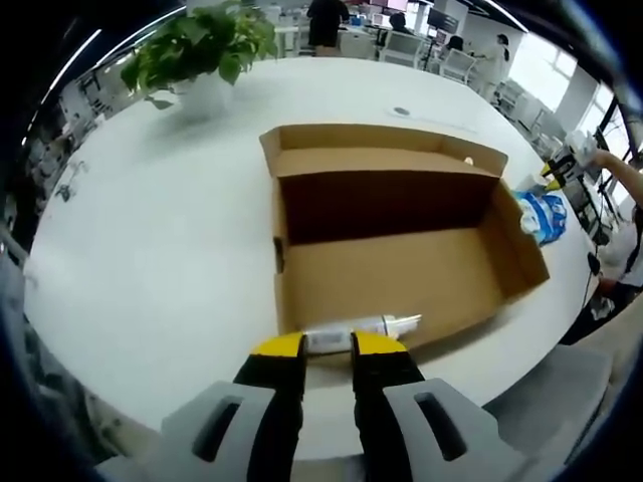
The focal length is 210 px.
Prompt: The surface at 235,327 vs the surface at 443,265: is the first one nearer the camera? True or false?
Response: True

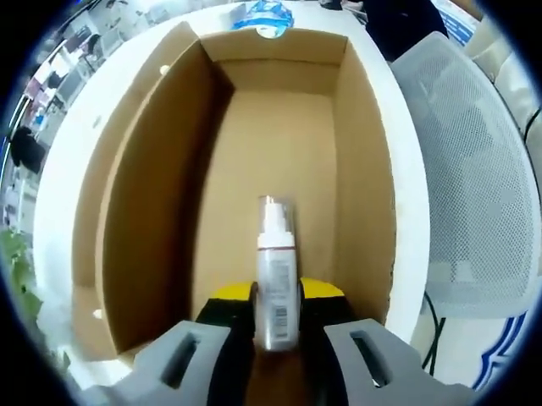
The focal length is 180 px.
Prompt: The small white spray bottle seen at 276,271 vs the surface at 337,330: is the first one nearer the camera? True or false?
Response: False

